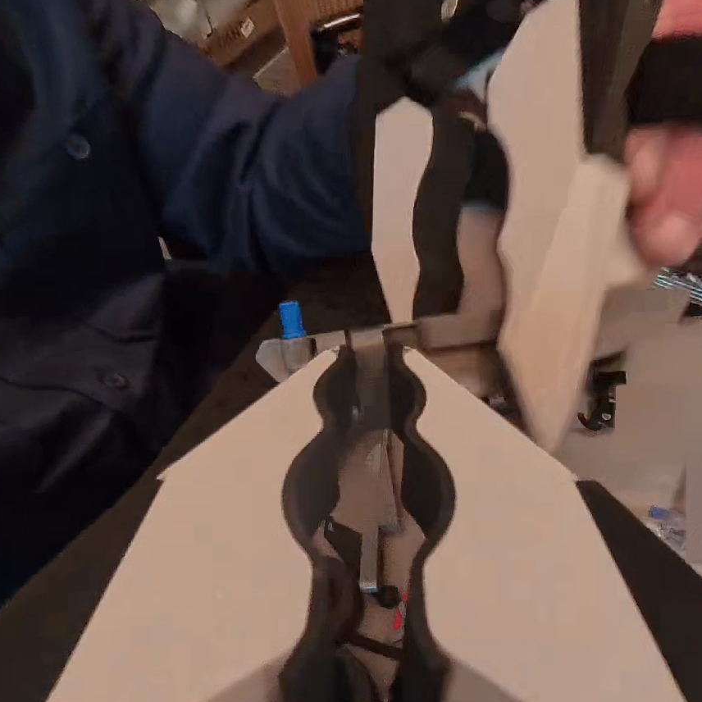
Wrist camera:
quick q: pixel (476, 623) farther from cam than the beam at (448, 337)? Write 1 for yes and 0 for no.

0

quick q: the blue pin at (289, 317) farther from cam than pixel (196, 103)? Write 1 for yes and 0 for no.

0

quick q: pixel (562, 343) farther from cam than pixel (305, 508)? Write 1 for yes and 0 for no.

1

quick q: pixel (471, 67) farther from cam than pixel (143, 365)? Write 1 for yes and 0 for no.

0

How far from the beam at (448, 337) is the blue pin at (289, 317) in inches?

about 1.6 inches

